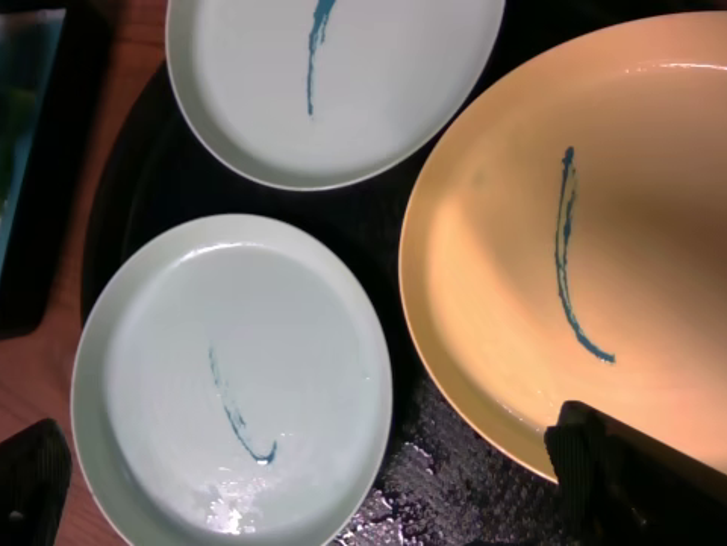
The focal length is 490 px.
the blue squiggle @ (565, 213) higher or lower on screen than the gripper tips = higher
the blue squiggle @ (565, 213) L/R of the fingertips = right
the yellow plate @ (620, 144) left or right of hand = right
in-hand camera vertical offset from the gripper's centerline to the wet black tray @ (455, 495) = down: 11.8 cm
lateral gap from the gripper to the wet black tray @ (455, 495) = right: 7.3 cm
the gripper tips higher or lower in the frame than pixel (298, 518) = higher
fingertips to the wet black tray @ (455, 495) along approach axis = 9.2 cm
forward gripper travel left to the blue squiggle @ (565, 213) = 13.1 cm
